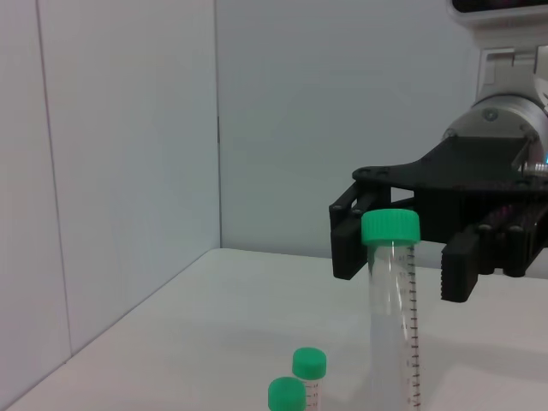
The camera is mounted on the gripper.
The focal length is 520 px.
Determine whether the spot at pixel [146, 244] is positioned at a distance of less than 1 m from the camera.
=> Yes
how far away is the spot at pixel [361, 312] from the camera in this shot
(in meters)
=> 0.658
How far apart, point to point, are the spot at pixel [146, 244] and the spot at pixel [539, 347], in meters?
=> 0.476
